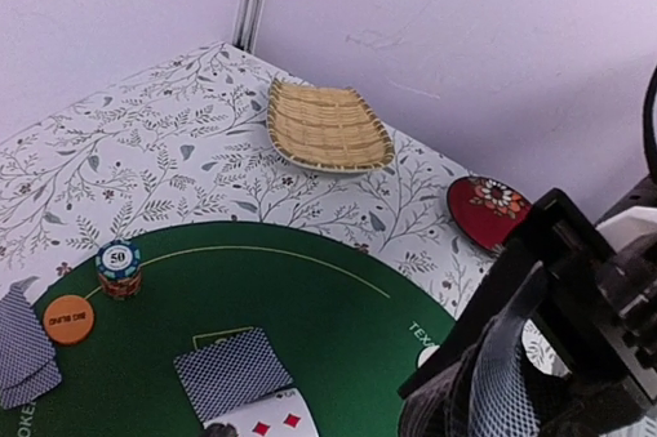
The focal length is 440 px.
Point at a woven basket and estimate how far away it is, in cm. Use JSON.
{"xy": [325, 129], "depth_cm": 60.1}
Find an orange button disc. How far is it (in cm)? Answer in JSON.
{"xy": [70, 316], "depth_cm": 30.1}
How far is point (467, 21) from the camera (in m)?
0.606
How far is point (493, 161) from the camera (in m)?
0.719
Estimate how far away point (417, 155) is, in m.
0.653
